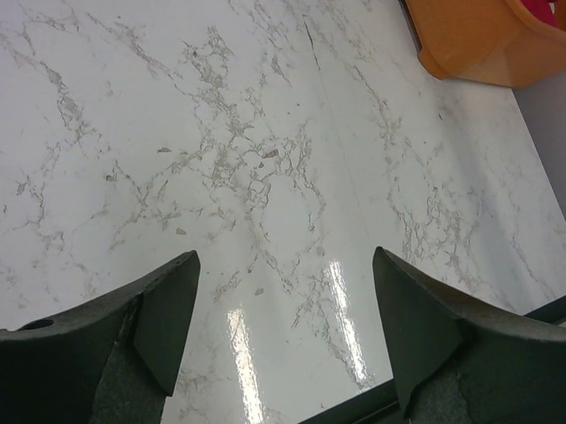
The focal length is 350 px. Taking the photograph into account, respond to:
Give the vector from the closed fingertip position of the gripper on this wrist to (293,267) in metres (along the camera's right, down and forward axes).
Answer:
(0.008, 0.043, 0.251)

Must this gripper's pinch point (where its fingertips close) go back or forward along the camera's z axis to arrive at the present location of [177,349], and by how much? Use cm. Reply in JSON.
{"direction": "back", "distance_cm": 3.0}

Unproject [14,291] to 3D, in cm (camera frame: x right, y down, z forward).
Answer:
(-22.6, 6.5, 28.3)

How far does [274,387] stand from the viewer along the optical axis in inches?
13.93

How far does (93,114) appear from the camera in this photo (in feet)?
1.149

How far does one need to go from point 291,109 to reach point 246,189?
0.140 metres

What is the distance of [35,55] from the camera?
0.342 meters

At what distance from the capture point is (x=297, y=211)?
0.424 m

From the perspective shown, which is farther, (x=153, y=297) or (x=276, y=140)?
(x=276, y=140)

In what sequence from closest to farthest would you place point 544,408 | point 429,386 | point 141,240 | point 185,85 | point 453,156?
point 544,408 → point 429,386 → point 141,240 → point 185,85 → point 453,156

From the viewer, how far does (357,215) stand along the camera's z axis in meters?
0.464

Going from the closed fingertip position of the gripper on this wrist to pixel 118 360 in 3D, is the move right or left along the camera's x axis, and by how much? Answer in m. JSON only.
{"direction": "left", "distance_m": 0.037}

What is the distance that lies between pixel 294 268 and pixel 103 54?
1.041 feet

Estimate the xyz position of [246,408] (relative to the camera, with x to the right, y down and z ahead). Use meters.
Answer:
(-0.040, 0.191, 0.336)

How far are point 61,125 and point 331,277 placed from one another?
32.9cm

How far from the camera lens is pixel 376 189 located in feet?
1.613

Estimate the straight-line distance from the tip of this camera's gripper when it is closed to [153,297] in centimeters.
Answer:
6.3

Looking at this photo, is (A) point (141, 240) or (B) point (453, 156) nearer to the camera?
(A) point (141, 240)

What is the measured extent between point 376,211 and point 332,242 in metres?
0.091

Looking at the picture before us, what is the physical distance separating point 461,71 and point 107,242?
2.050ft

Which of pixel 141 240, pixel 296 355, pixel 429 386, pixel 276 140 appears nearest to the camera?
pixel 429 386

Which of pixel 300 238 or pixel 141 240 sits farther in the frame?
pixel 300 238

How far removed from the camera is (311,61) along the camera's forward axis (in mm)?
508

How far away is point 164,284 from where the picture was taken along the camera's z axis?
106 millimetres

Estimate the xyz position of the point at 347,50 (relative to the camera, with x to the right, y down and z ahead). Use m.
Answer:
(0.095, -0.260, 0.549)

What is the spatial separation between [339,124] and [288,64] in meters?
0.110

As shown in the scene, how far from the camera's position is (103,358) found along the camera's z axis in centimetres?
7.2
